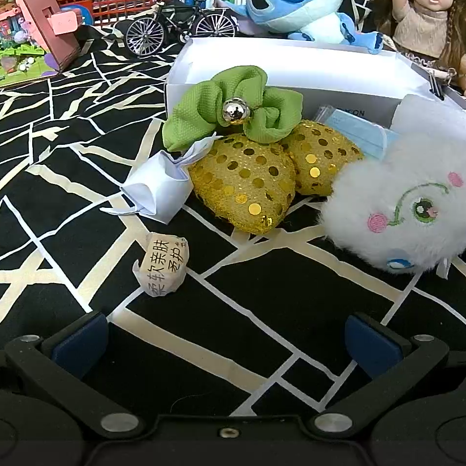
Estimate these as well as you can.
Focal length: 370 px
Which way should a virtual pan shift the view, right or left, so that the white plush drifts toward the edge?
left
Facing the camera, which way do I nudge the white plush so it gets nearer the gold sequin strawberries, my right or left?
right
